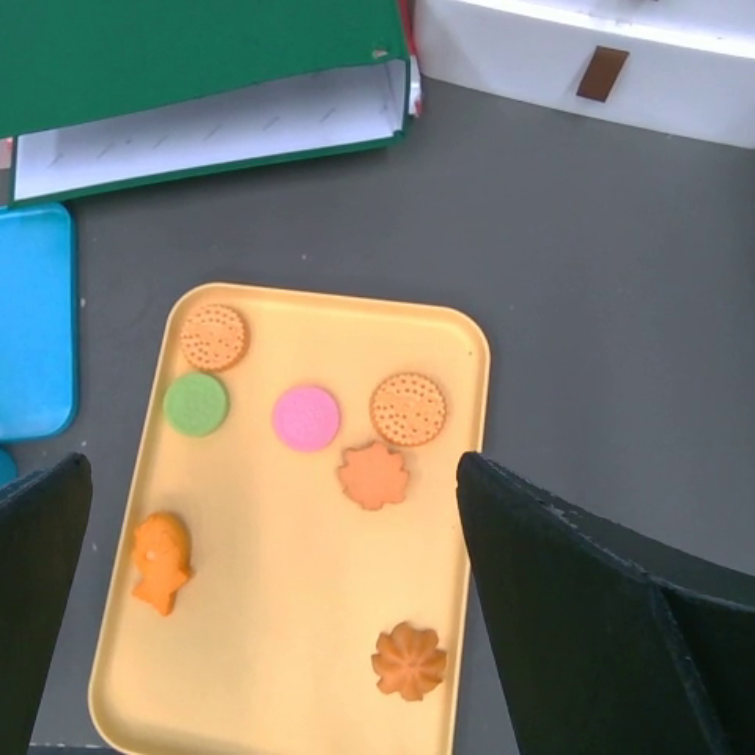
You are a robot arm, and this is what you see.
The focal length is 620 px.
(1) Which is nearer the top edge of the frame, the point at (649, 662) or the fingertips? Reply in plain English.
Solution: The fingertips are nearer the top of the frame than the point at (649, 662).
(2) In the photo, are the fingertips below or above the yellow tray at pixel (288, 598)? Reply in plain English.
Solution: In the photo, the fingertips are above the yellow tray at pixel (288, 598).
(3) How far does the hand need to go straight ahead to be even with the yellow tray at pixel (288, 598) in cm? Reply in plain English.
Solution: Something like 6.6 cm.
